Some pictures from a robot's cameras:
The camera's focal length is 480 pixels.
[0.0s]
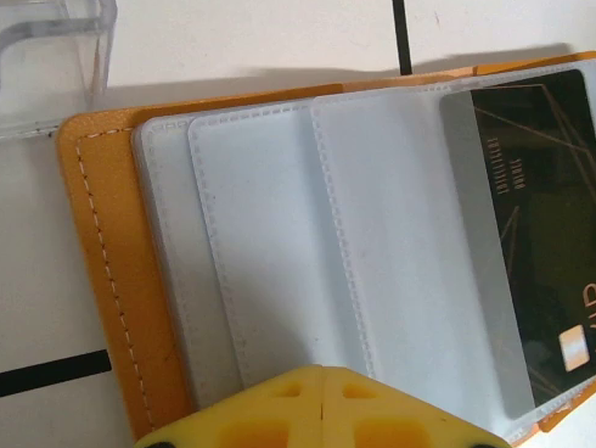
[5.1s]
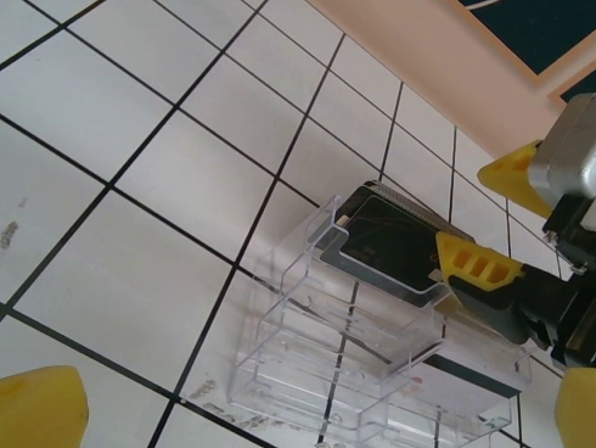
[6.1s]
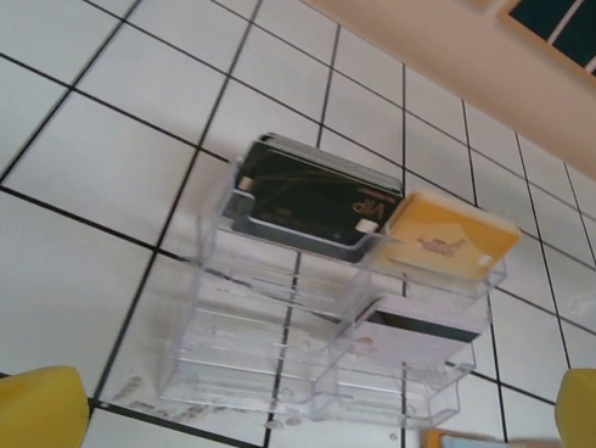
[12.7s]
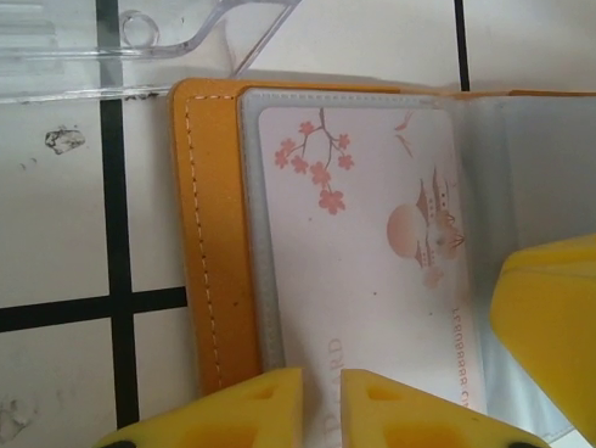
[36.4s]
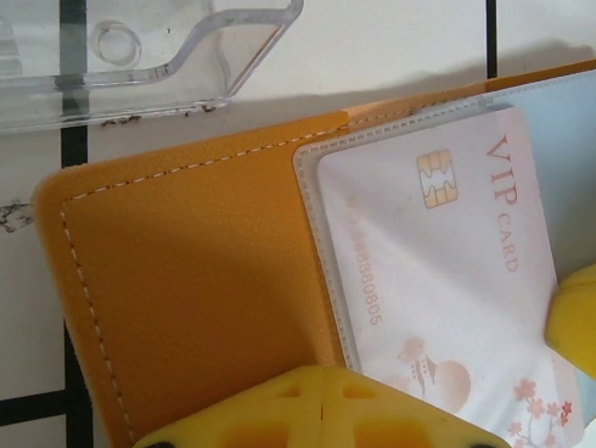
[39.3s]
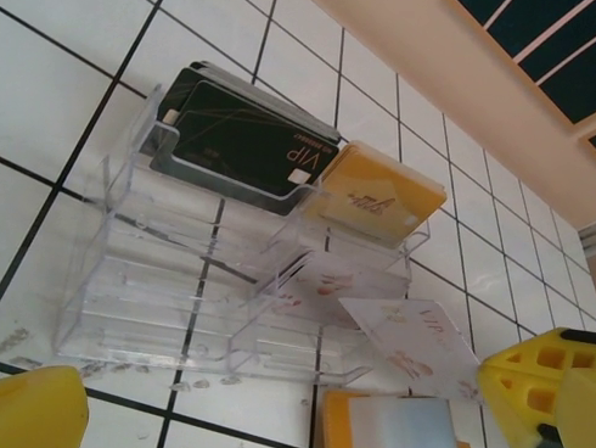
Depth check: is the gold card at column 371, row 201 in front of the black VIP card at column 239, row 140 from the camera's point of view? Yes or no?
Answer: no
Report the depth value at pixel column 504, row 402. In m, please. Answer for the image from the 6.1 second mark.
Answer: 0.390 metres
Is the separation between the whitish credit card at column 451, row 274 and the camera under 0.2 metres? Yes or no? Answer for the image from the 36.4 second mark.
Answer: yes
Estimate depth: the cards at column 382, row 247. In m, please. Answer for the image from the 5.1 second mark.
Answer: 0.290 metres
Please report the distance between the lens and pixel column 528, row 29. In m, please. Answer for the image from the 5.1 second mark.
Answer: 0.577 metres
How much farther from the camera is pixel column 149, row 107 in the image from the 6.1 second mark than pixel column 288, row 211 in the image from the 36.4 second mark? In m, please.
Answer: 0.289 metres
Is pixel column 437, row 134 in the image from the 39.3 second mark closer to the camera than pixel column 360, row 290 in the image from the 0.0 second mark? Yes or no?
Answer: no
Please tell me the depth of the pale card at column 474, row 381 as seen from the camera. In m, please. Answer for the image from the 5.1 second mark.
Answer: 0.324 metres
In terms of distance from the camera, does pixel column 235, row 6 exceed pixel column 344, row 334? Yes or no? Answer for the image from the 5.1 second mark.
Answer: yes
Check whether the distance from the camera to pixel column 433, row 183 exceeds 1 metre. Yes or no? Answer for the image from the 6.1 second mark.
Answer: no
